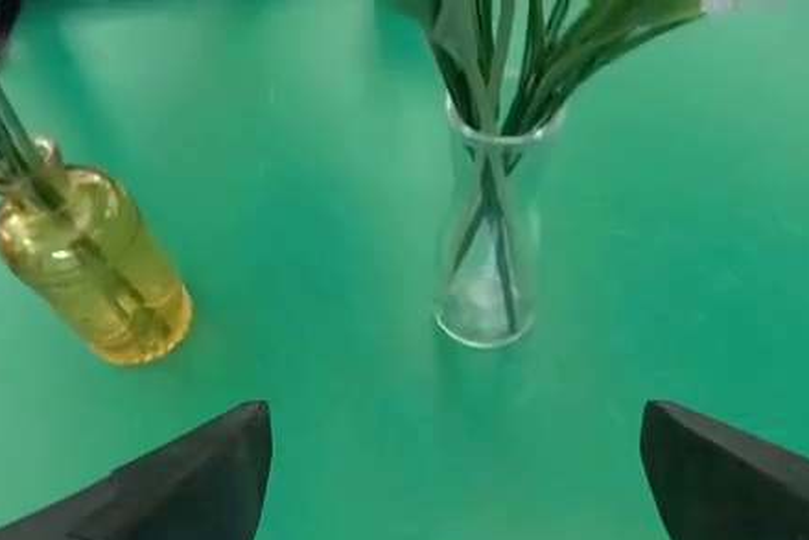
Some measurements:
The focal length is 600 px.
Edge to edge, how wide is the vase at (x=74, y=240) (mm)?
About 62 mm, judging by the image.
